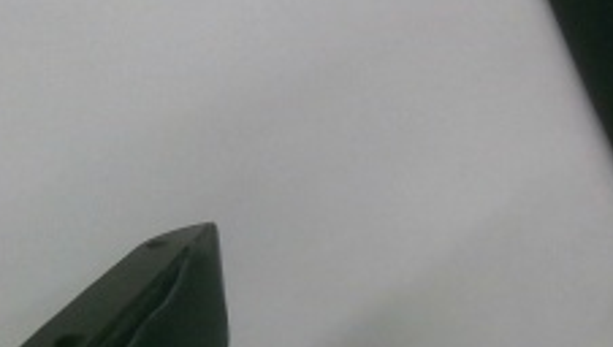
range delta pixel [391, 9] minus pixel [174, 304]	126 mm
pixel [267, 101] z distance from camera	185 mm
pixel [288, 9] depth	209 mm
pixel [231, 33] distance from lens	203 mm
camera range to pixel [557, 180]	164 mm
depth of pixel [492, 120]	177 mm
